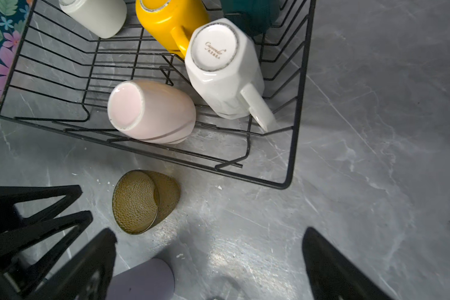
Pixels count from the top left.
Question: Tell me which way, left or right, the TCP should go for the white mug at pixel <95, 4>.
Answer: left

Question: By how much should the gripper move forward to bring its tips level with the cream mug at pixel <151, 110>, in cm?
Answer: 14.7 cm

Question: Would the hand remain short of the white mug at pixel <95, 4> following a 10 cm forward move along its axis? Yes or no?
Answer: yes

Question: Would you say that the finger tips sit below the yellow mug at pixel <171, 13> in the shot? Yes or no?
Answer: yes

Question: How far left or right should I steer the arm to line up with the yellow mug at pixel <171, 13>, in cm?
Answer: left by 3.8 cm

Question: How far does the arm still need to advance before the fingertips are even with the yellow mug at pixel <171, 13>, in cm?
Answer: 20.3 cm

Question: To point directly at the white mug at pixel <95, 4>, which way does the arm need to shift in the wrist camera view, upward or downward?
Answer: up

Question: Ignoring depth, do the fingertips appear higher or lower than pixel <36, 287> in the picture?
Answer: higher

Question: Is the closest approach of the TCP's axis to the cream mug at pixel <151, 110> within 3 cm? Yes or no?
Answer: no

